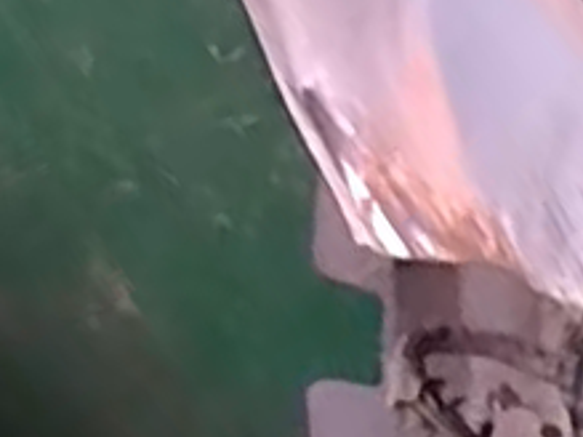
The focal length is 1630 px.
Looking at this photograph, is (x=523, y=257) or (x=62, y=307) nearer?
(x=523, y=257)

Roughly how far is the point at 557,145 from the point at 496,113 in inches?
1.18

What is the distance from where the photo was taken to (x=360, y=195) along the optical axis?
445 mm

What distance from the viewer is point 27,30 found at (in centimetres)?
112.2

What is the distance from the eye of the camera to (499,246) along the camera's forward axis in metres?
0.412

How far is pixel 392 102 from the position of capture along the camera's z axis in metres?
0.445

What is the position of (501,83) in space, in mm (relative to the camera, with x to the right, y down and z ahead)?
(51, -32, 395)

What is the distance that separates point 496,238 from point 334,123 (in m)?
0.066

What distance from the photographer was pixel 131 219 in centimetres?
98.3

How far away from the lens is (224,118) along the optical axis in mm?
1078

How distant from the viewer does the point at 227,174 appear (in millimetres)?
1031

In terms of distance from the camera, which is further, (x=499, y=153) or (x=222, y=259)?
(x=222, y=259)

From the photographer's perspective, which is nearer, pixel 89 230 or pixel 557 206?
pixel 557 206

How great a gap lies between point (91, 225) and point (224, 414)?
0.142 m

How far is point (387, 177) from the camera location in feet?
1.441

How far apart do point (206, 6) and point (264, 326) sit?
25.9 cm

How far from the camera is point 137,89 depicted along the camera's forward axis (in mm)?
1087

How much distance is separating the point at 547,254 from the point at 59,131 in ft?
2.358

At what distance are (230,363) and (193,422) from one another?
0.140ft

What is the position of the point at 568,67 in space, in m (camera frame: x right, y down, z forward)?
(0.061, -0.033, 0.364)

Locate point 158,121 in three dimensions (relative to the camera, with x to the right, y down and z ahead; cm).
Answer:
(-8.8, -6.4, 107.7)
